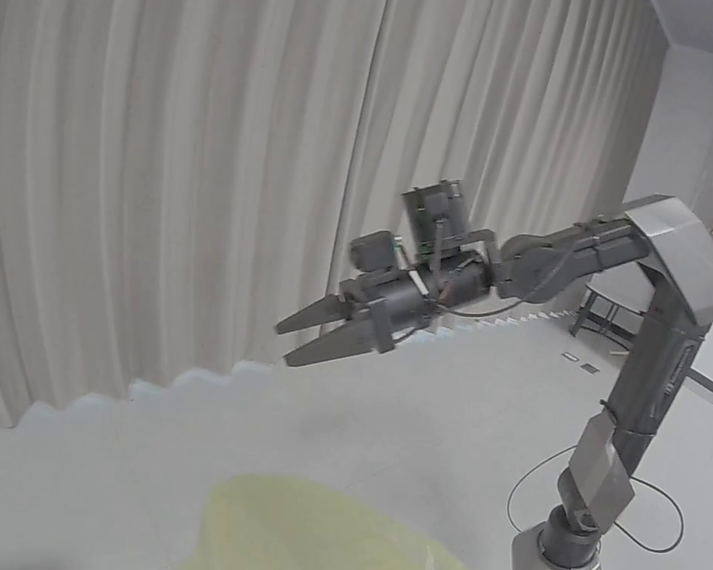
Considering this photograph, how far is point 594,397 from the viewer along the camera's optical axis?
199.1 cm

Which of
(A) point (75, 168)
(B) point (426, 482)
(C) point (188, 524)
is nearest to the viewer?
(C) point (188, 524)

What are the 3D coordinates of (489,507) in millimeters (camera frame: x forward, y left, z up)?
(1078, -433, -691)

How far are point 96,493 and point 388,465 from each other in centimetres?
89.9

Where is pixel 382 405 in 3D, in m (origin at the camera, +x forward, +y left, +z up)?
(1.540, -0.105, -0.479)

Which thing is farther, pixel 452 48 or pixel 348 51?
pixel 452 48

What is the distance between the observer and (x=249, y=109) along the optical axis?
123.0 centimetres

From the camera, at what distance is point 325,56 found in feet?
4.314

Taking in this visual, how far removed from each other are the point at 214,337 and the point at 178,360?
15.7 cm

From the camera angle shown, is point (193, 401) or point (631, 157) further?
point (631, 157)

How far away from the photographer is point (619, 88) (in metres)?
2.358

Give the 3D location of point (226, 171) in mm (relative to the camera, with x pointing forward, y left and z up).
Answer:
(1271, 410, 375)

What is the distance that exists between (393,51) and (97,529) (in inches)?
70.87

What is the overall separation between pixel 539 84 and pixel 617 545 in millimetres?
2150

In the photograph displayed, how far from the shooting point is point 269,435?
48.47 inches

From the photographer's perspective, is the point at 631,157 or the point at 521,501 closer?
the point at 521,501

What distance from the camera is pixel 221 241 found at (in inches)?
52.74

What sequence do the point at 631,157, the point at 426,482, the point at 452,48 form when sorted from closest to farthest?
the point at 426,482 < the point at 452,48 < the point at 631,157

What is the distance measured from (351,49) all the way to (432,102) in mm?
439

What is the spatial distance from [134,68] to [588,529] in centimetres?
145.7

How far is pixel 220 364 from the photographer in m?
1.491

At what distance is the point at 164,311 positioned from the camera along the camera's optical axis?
4.162ft

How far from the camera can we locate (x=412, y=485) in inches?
44.34
